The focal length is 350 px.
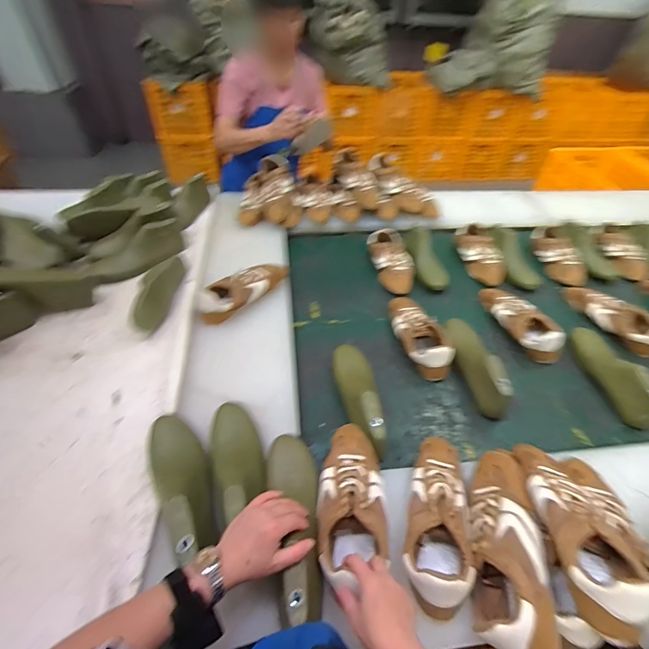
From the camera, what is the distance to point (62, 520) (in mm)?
543

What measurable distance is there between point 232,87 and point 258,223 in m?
0.656

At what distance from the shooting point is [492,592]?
49.9 cm

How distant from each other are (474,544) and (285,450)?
0.321m

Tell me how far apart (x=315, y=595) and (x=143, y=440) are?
383 mm

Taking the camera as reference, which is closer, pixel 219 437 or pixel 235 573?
pixel 235 573

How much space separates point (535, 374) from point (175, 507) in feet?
2.687

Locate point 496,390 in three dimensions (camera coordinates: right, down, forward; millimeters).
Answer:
(358, 137, 721)

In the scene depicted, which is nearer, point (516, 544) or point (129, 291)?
point (516, 544)

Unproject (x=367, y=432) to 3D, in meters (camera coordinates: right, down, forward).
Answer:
(0.081, 0.202, 0.644)

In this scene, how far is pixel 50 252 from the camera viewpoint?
0.890 meters

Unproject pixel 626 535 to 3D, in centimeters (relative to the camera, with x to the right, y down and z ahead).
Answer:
(44.0, 30.7, 50.3)

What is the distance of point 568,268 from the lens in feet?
3.650

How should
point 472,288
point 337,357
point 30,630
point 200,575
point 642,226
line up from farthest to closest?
point 642,226
point 472,288
point 337,357
point 30,630
point 200,575

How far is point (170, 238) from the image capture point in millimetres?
1039

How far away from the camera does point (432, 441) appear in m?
0.633

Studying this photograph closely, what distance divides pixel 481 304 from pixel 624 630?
712 millimetres

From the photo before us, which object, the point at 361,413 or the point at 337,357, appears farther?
the point at 337,357

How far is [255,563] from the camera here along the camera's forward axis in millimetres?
416

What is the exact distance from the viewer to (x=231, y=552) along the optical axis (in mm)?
418

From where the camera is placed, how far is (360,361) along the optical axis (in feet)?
2.603

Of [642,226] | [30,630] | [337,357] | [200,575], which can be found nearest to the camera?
[200,575]

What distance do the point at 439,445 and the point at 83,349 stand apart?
76.0 centimetres
